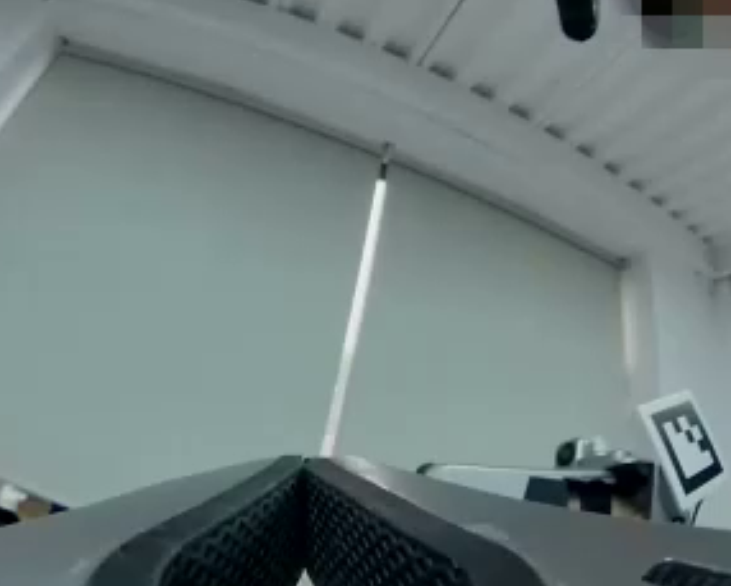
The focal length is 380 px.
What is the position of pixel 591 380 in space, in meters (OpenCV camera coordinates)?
(1.206, 0.463, 1.963)

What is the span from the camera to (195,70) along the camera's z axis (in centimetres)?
143.9

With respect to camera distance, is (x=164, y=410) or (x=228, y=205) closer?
(x=164, y=410)

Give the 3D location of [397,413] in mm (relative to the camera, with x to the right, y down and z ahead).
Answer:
(128, 458, 1466)

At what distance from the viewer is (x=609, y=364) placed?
2056 mm

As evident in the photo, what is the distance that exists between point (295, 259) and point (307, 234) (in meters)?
0.125

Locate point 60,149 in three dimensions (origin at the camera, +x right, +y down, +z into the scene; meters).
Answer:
(-1.189, -0.567, 1.160)

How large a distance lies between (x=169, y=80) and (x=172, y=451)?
1540mm

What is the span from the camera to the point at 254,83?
150.9 centimetres

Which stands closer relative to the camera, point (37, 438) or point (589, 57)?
point (37, 438)

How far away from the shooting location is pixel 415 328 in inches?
62.69

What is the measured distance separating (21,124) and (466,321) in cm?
209.7

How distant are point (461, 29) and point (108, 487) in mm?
2165

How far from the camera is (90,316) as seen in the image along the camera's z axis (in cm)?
109.1

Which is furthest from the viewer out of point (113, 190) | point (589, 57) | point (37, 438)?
point (589, 57)

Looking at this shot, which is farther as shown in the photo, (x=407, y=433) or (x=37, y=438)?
(x=407, y=433)

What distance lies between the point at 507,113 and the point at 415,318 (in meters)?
1.115

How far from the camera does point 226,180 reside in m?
1.419

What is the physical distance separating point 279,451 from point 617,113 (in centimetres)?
211.2

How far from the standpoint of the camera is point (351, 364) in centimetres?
144.0

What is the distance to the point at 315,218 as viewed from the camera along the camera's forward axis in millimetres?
1534

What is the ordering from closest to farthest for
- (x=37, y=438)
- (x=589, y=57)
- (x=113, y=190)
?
(x=37, y=438)
(x=113, y=190)
(x=589, y=57)

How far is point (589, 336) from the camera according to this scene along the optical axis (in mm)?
2035
